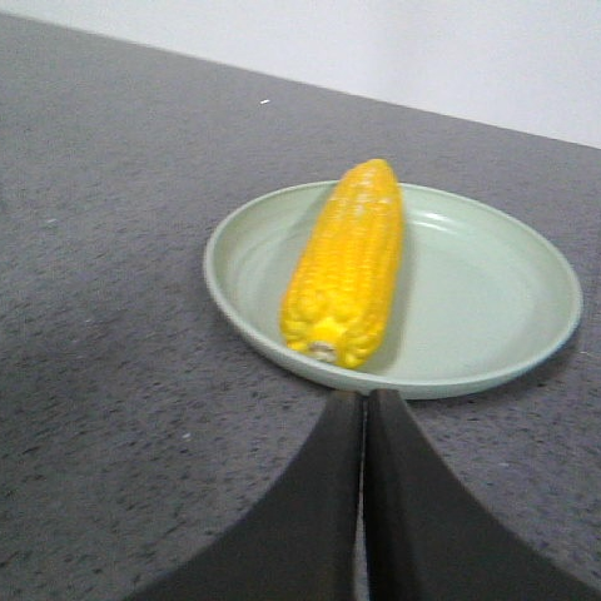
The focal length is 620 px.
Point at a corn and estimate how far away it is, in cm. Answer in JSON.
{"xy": [337, 299], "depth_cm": 26.2}
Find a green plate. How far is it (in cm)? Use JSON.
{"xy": [487, 297], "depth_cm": 34.4}
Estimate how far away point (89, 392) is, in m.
0.259
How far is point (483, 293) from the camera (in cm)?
34.7
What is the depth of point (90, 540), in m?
0.203
